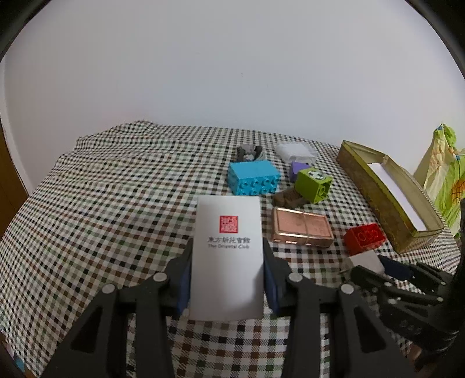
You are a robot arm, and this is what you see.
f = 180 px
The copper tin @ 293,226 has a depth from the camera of 18 centimeters.
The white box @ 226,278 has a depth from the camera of 9 centimeters.
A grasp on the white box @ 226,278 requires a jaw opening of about 4 centimeters.
